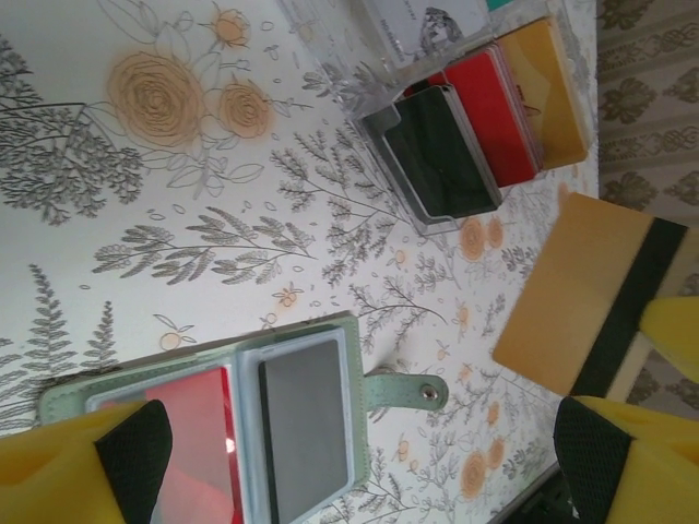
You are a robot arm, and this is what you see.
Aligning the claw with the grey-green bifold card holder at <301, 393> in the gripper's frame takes 1.1 inches left and 3.3 inches down.
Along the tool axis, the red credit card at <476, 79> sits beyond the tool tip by 7.3 inches.
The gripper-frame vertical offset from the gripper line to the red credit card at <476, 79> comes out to 2.4 inches up.
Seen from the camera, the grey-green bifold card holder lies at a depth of 8.6 inches.
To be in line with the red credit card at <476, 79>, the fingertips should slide 2.6 inches right.
